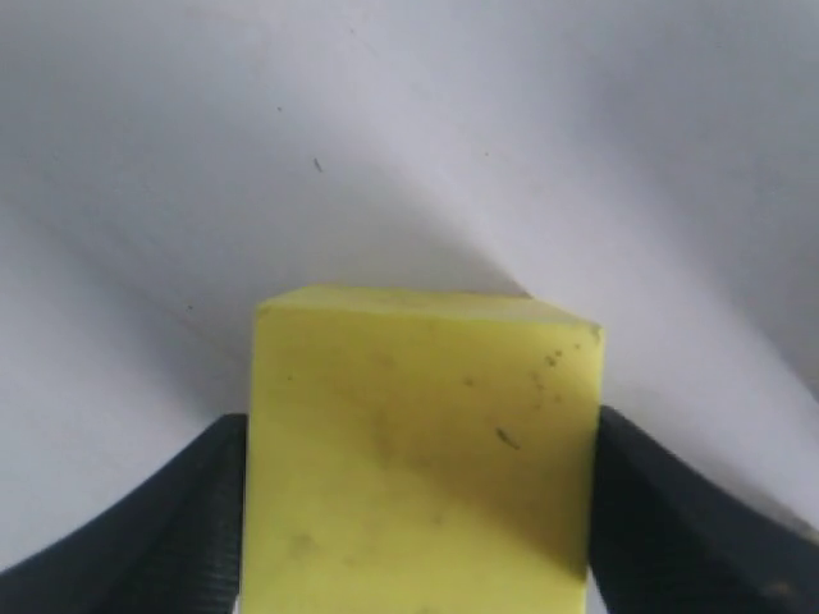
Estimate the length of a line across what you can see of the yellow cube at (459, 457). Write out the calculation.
Physical size ≈ 5.3 cm
Endpoints: (250, 448), (591, 464)
Size in pixels = √((591 − 250)² + (464 − 448)²) = 341 px
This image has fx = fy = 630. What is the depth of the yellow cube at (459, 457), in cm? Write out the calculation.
Distance from the camera = focal length × physical size ÷ size in pixels = 630 × 5.3 ÷ 341 = 9.8 cm
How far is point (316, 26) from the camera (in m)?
0.159
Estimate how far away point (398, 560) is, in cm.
7.1
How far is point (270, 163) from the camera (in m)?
0.162
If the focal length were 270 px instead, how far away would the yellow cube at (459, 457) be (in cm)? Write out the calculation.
Distance from the camera = focal length × physical size ÷ size in pixels = 270 × 5.3 ÷ 341 = 4.2 cm
